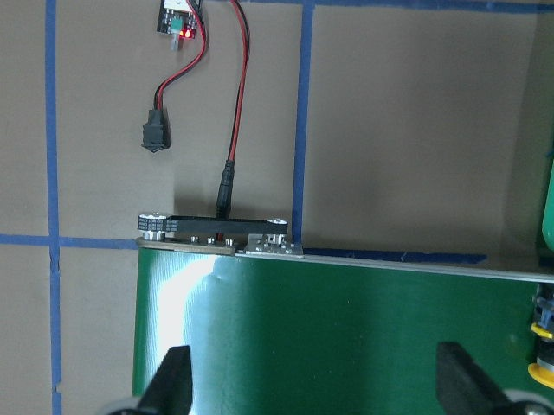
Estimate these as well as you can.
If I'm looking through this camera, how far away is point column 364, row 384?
That's 325 mm.
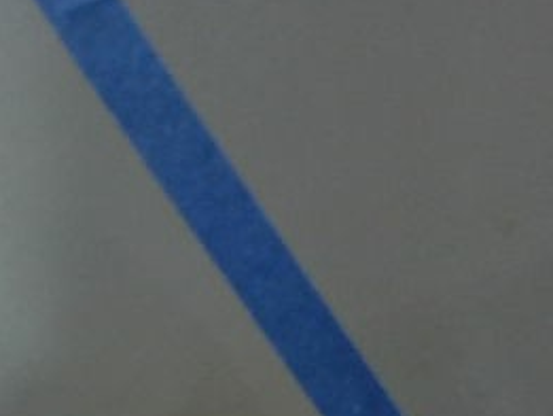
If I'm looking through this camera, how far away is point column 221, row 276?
That's 145 mm.
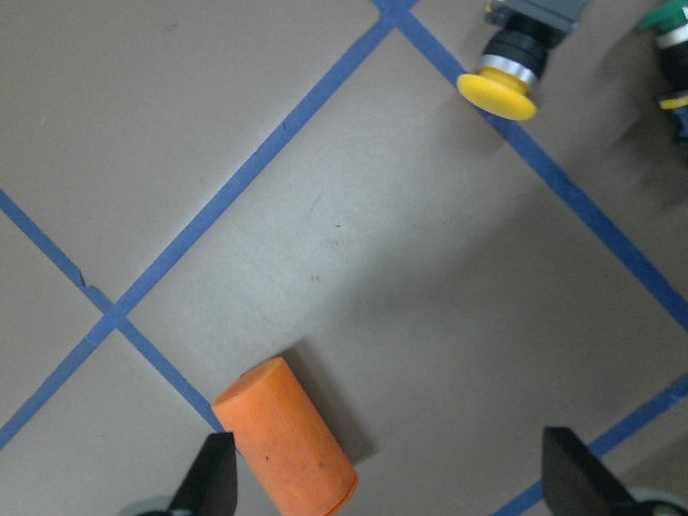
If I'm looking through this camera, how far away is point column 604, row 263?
That's 256 mm.
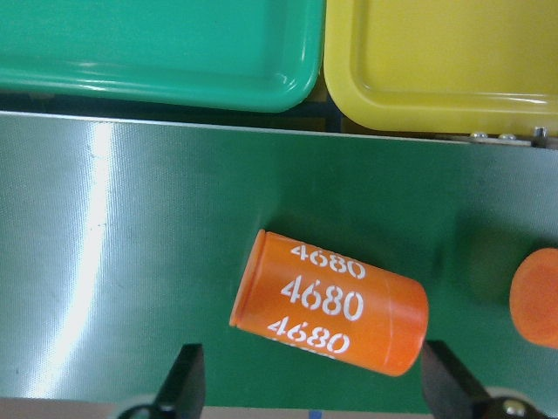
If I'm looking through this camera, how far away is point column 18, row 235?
That's 199 mm.
